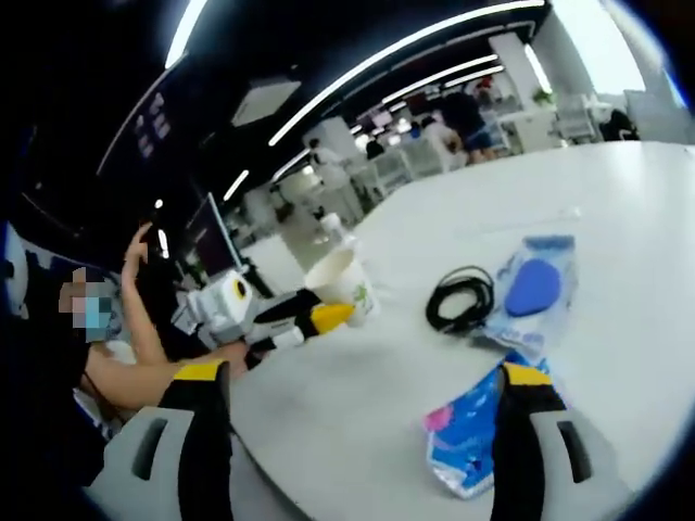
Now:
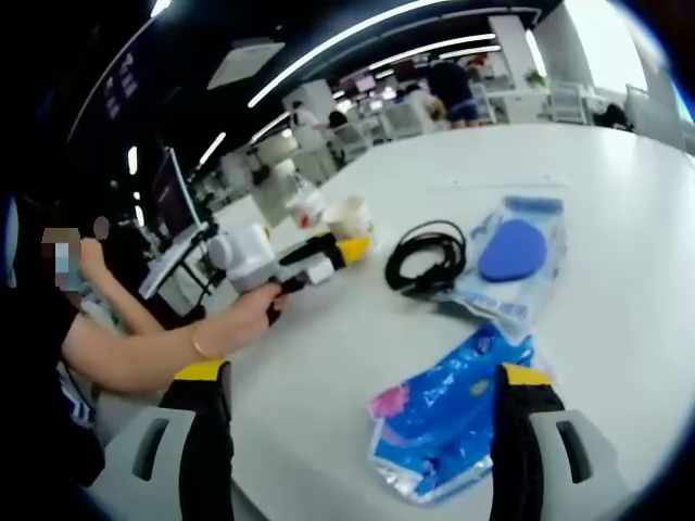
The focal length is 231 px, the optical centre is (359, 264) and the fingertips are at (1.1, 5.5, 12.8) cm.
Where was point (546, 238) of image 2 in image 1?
[561, 273]
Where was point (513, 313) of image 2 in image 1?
[532, 341]
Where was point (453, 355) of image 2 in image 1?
[487, 379]
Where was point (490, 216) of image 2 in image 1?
[512, 258]
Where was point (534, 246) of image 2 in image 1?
[551, 282]
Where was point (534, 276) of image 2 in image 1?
[552, 308]
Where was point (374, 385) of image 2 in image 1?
[424, 408]
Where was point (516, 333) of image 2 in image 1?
[535, 357]
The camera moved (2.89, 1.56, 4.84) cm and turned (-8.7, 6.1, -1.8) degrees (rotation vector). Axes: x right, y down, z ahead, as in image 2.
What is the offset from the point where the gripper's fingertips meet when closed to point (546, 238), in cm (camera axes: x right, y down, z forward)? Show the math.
Same point in image 1: (561, 273)
Lens distortion: too large to triangulate
Depth by eye ~ 20.5 cm
Right of the camera ~ 22.2 cm
Down from the camera ~ -3.1 cm
From the fingertips = (right, down, depth) - fingertips = (22.2, -3.1, 20.5) - (1.1, 5.5, 12.8) = (21.1, -8.6, 7.7) cm
Would closing now pinch that exact spot? no
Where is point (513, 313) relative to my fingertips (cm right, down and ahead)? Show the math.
Same point in image 1: (532, 341)
Lens distortion: too large to triangulate
Depth by eye ~ 16.2 cm
Right of the camera ~ 13.1 cm
Down from the camera ~ 4.2 cm
From the fingertips = (right, down, depth) - fingertips = (13.1, 4.2, 16.2) - (1.1, 5.5, 12.8) = (12.0, -1.3, 3.4) cm
Would closing now pinch that exact spot? no
